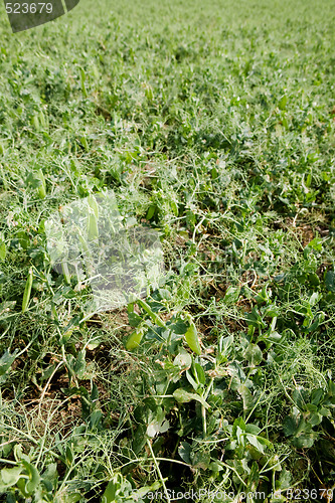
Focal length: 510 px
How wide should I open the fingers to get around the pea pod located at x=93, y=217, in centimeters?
1.7 centimeters

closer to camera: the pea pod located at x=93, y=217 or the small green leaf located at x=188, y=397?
the small green leaf

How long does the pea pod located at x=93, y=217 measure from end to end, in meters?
0.077 meters

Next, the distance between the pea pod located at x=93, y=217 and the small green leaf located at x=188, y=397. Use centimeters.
35.8 centimeters

